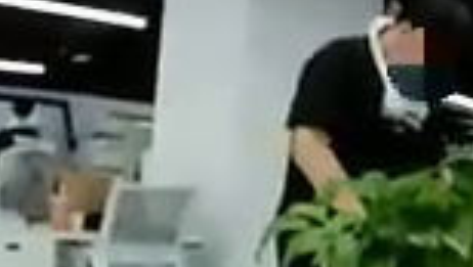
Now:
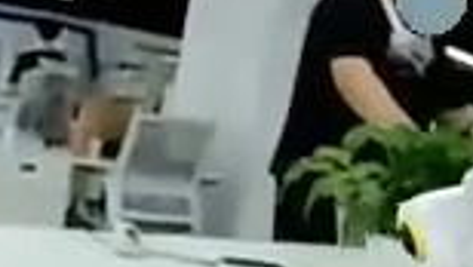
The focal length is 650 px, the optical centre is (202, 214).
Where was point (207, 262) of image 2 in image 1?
out of view
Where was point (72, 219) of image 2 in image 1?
out of view
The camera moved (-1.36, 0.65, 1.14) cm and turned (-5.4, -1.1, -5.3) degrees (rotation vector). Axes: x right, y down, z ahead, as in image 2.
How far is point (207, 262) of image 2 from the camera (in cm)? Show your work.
In image 1: out of view, so can't triangulate
Estimated depth ≈ 111.7 cm
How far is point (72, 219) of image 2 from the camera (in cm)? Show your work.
In image 1: out of view, so can't triangulate
Estimated depth ≈ 308.1 cm
